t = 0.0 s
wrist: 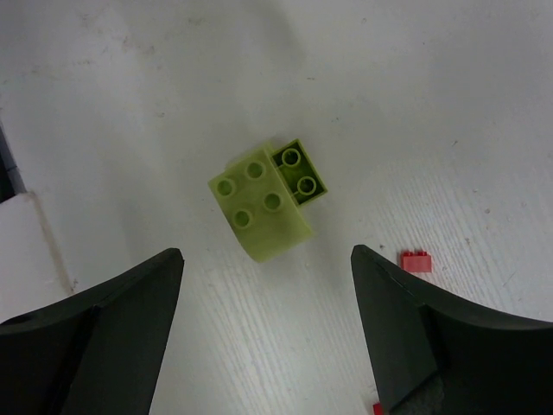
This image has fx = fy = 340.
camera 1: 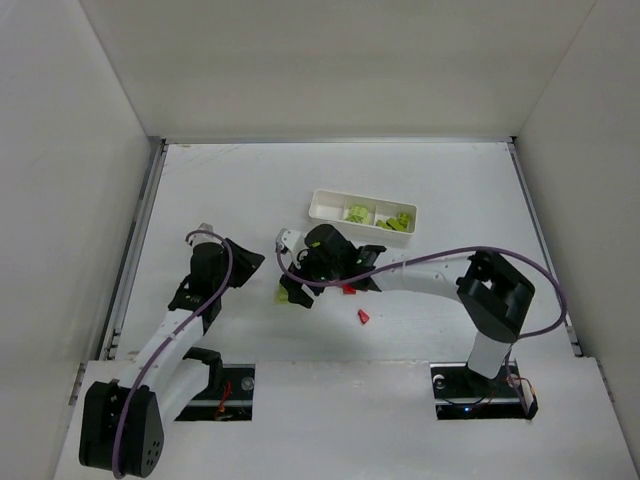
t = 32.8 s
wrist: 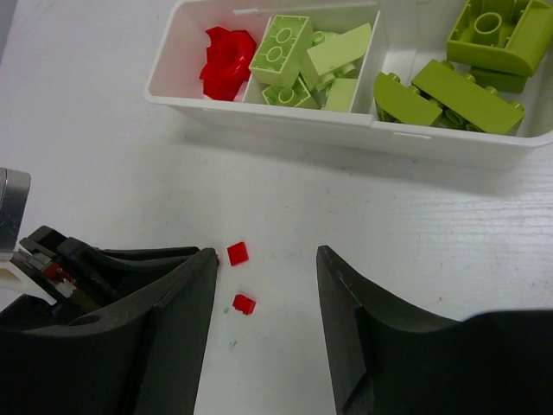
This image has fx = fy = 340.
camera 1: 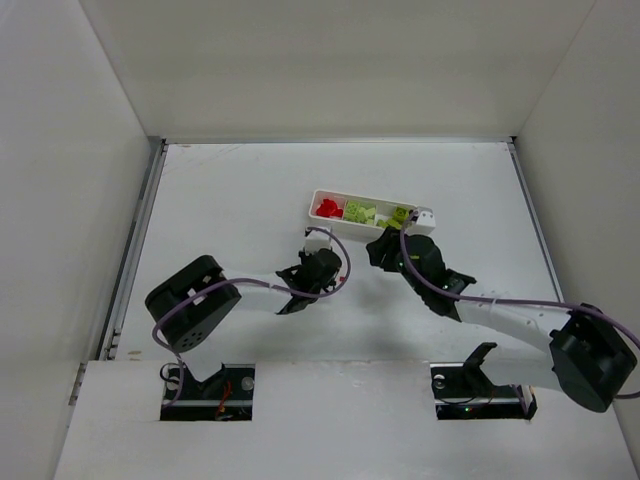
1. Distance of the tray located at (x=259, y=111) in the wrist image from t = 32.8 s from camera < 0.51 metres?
yes
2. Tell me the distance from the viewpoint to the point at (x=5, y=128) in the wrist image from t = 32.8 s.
0.523 metres
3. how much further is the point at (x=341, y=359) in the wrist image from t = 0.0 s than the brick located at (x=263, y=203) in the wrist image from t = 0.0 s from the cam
0.059 metres
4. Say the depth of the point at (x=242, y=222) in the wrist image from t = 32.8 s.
0.291 metres
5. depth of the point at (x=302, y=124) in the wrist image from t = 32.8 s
0.234 metres
